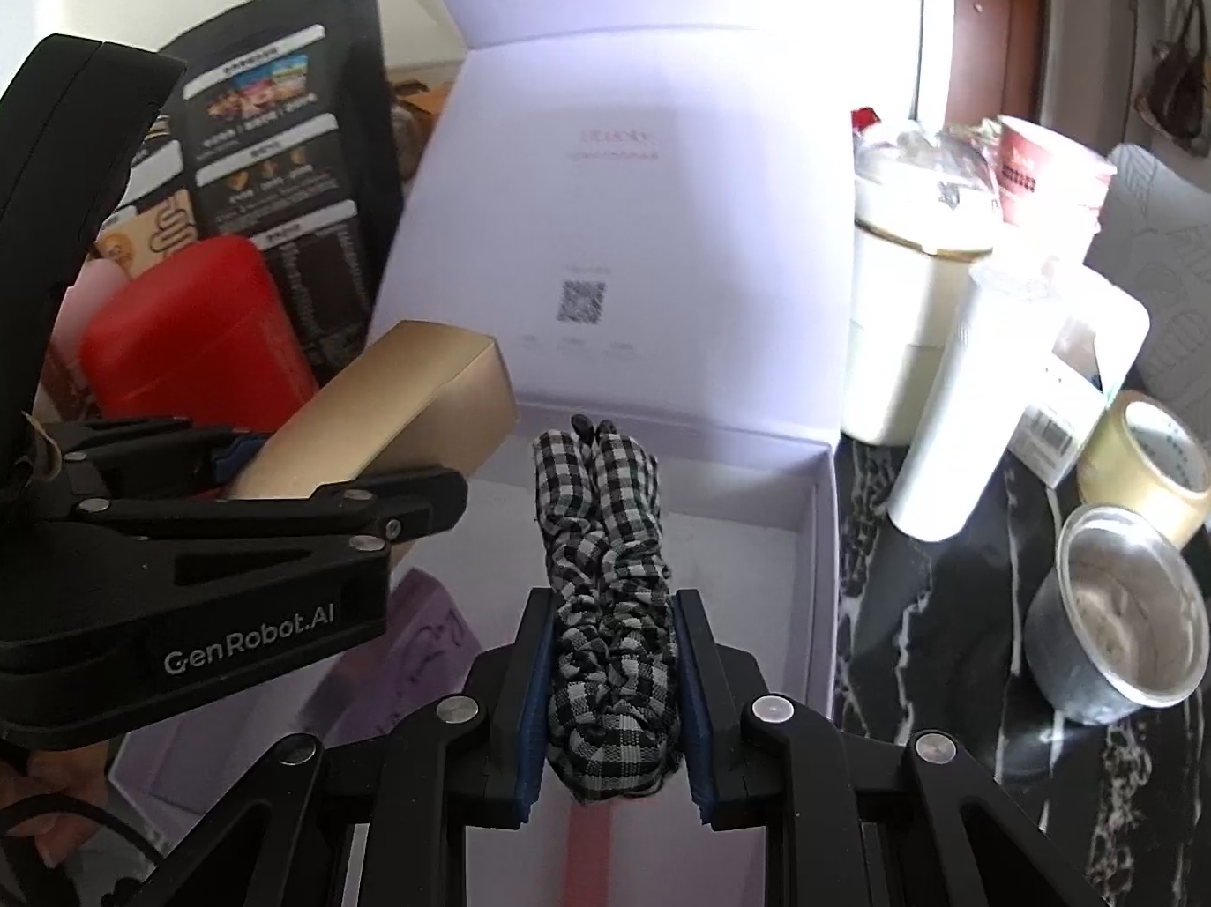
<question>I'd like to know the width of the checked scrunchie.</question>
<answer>~0.023 meters</answer>
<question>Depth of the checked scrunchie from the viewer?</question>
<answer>~0.086 meters</answer>
